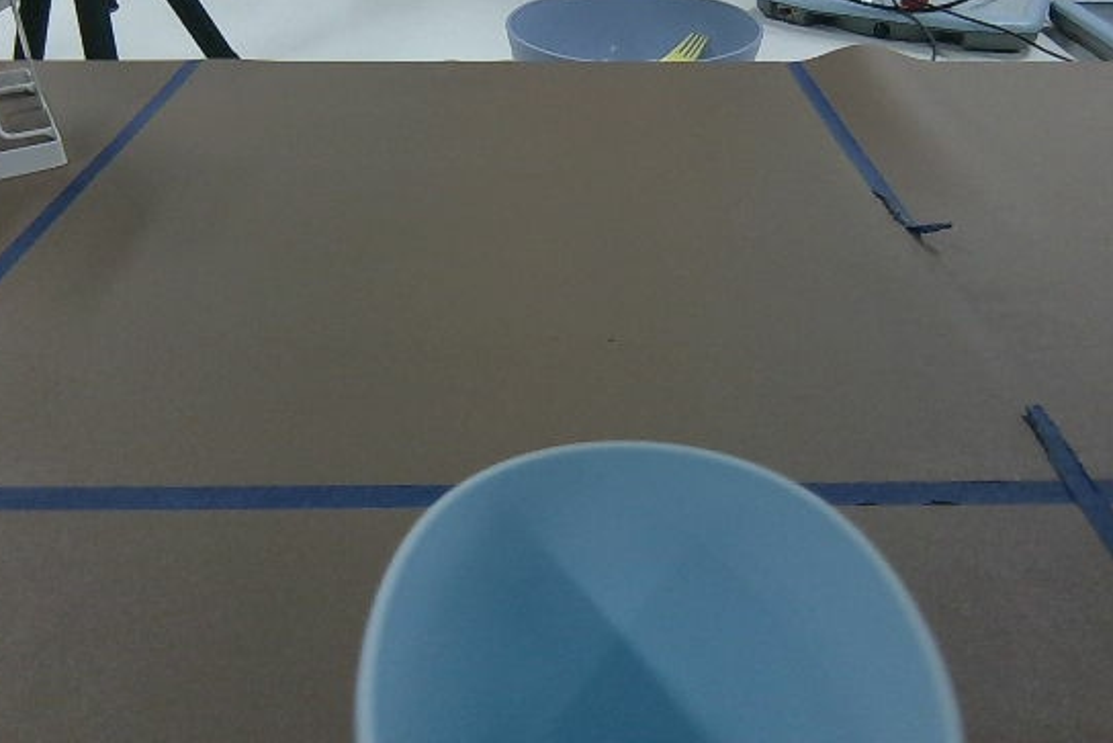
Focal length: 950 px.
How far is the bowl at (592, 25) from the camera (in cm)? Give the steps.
Actual span ≈ 19.7 cm
Edges: (506, 24), (758, 24)
Span in the image = 758 - 506 = 252 px
Depth = focal length * actual span / span in the image = 950 * 19.7 / 252 = 74.3 cm
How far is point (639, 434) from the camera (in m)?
0.320
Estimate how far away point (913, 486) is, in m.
0.300
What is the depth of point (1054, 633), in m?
0.253
